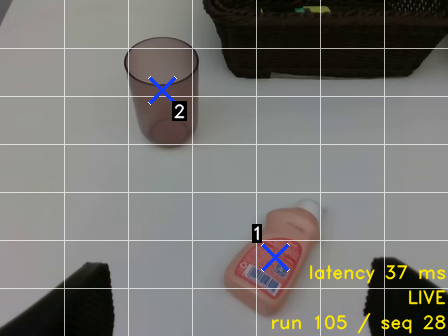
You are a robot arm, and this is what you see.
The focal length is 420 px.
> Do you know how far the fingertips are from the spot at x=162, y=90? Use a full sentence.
The spot at x=162, y=90 sits 28.6 centimeters from the gripper's fingertips.
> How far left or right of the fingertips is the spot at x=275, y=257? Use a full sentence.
In the left-right direction, the spot at x=275, y=257 is displaced from the claw by 3.9 centimeters right.
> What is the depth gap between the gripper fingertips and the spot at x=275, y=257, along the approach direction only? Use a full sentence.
Measured along the approach axis, the fingertips are short of the spot at x=275, y=257 by 20.2 centimeters.
